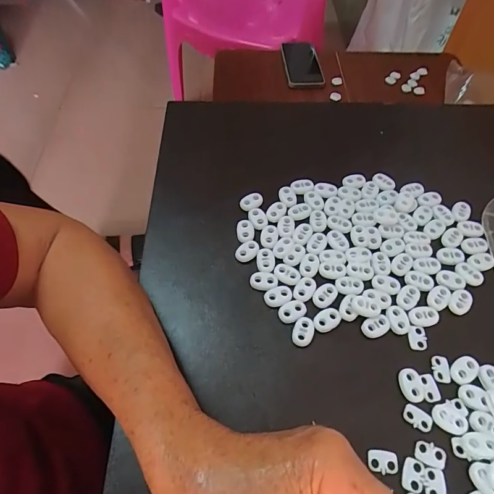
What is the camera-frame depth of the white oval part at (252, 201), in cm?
33.6
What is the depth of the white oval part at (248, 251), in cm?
31.2
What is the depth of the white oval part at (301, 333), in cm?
27.6
